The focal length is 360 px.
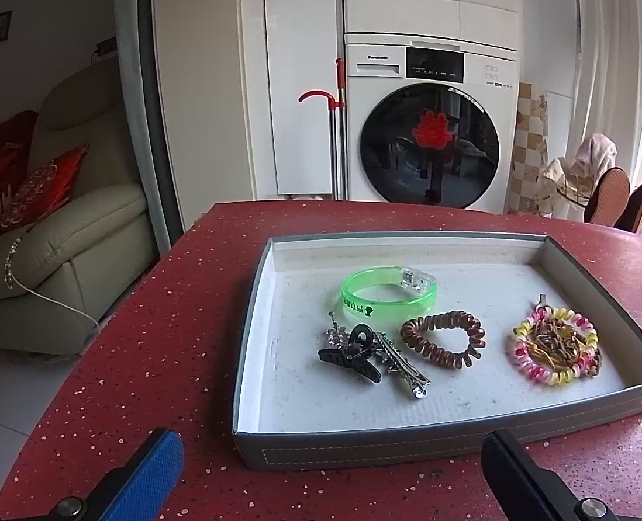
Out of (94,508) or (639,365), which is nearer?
(94,508)

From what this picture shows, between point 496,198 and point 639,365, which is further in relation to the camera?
point 496,198

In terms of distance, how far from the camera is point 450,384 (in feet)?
0.683

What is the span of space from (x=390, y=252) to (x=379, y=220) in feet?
0.420

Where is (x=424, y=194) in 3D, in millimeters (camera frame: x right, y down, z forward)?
(375, -250, 1277)

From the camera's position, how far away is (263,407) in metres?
0.205

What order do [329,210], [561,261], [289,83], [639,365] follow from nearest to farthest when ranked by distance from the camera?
[639,365] → [561,261] → [329,210] → [289,83]

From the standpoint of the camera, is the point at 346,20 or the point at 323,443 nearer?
the point at 323,443

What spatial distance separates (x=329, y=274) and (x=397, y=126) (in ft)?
3.283

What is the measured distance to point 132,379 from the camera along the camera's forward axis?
23.4 centimetres

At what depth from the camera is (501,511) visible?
0.435 ft

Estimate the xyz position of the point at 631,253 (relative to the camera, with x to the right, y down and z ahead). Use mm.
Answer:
(449, -37, 384)

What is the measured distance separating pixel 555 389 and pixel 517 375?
0.030 m

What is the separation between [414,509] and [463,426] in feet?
0.162

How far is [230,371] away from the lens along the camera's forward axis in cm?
23.8

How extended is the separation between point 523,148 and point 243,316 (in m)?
1.317

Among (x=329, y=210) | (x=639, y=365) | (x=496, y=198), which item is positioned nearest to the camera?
(x=639, y=365)

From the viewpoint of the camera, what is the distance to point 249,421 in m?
0.177

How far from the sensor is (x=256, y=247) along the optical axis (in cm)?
40.4

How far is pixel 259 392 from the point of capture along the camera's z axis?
0.214m

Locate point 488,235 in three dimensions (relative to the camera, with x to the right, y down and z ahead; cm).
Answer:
(16.6, -3.0, 33.5)

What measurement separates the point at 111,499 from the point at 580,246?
0.525m

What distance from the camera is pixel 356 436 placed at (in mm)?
148
